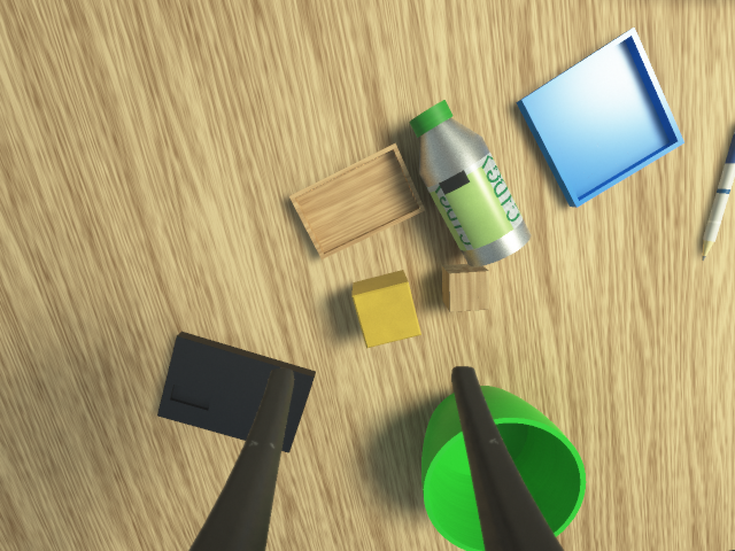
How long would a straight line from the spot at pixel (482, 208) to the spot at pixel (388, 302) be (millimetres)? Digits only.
98
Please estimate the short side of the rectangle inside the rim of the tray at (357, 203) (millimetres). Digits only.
51
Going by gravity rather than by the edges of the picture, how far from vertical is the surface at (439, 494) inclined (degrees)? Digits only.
10
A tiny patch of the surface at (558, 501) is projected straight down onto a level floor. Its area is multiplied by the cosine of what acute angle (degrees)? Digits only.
85
